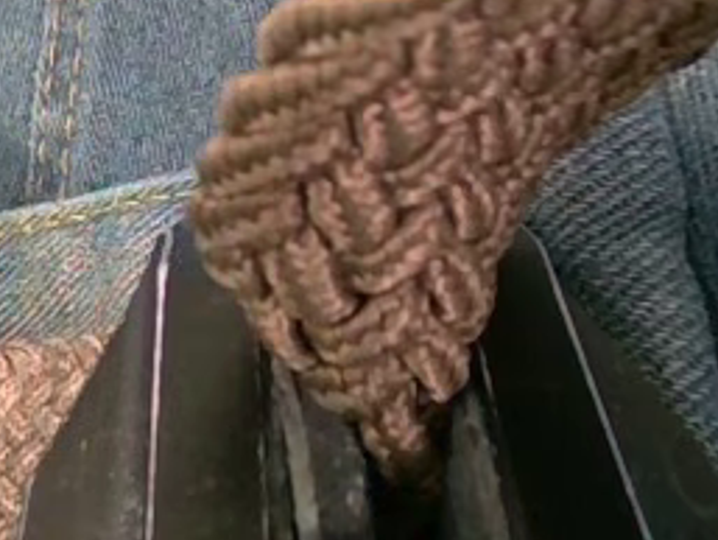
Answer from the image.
camera depth of the spot at pixel (141, 200) - 11.2 cm
depth at the spot at pixel (65, 51) - 12.8 cm
distance from camera to the braided belt seen at (551, 26) - 5.8 cm
the spot at pixel (71, 239) vs the spot at pixel (79, 499) farther - the spot at pixel (71, 239)
the braided belt seen at (551, 26) → the spot at pixel (71, 239) length - 7.2 cm
the spot at pixel (322, 351) depth (from camera) - 6.6 cm
depth reading for the spot at pixel (571, 449) - 6.5 cm
the spot at pixel (205, 482) z distance from camera - 6.2 cm
